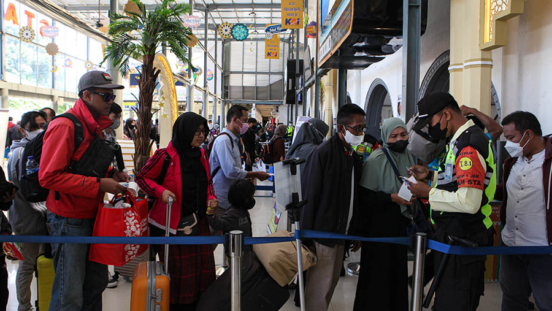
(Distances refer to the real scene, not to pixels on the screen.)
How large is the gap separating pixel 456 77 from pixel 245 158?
3.91 metres

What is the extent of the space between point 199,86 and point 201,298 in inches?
822

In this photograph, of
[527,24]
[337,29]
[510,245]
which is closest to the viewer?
[510,245]

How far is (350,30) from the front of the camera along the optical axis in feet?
17.3

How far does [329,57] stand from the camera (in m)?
7.41

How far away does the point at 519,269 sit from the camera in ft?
8.57

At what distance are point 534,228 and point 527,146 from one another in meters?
0.55

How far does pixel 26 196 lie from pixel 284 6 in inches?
423

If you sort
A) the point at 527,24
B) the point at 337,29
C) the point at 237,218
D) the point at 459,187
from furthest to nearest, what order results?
the point at 337,29 → the point at 527,24 → the point at 237,218 → the point at 459,187

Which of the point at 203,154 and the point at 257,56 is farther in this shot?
the point at 257,56

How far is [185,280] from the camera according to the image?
9.04 ft

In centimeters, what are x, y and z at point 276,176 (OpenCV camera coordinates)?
(1, 13, 240)

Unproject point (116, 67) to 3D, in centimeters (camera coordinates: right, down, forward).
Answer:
(-405, -223, 990)

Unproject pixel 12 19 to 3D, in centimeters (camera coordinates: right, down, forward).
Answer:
(-895, -460, 1322)

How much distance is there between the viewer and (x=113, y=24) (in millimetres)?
5770

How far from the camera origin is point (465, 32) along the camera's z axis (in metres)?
4.74

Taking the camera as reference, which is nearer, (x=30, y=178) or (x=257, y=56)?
(x=30, y=178)

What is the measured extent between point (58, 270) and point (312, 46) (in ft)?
59.4

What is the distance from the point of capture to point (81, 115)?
237 centimetres

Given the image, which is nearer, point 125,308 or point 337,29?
point 125,308

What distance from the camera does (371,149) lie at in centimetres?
422

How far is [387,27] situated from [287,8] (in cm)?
683

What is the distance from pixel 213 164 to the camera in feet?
12.9
